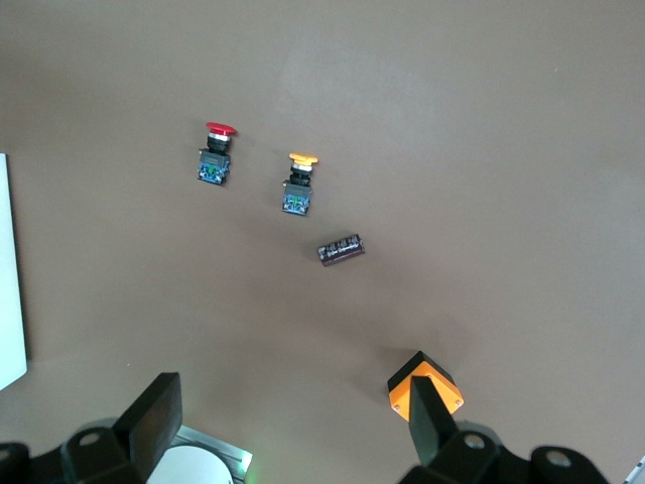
The lateral move that lines the hand up with the red button is 12.7 centimeters to the left.
In the gripper's forward direction, the gap from the tips to the red button measures 36.6 centimeters.
The gripper-frame vertical offset from the gripper line to the red button comes out to 16.8 centimeters up.
